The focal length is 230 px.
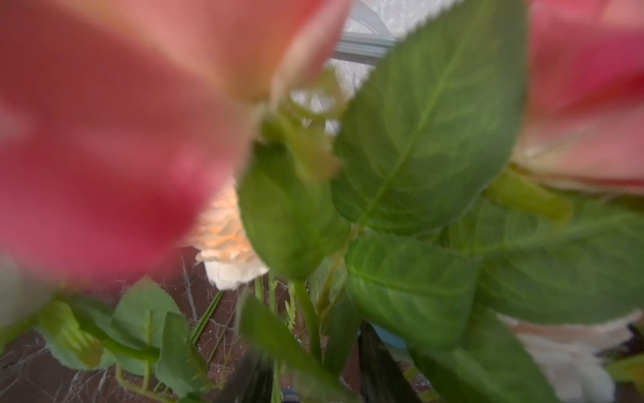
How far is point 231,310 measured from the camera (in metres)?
0.458

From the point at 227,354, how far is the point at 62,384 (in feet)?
0.870

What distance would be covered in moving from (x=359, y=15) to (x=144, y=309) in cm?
54.6

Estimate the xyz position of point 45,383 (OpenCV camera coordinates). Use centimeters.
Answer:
(-44.5, 27.9, 37.4)

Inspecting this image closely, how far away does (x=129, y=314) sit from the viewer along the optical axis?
0.410 ft

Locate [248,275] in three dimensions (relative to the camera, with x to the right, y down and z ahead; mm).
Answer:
(-34, 36, 119)

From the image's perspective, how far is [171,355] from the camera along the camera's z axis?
12.6 cm

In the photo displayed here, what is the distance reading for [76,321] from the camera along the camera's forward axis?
108mm

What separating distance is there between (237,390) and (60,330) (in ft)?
0.357

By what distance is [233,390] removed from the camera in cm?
6.2

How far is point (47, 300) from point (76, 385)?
0.451 m

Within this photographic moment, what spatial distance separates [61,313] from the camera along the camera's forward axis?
0.106 meters

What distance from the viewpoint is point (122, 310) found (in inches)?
4.90

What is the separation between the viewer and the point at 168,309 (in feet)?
0.427

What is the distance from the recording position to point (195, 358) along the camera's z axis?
0.141 meters

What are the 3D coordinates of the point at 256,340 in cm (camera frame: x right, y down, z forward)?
(-1.7, 3.9, 6.9)
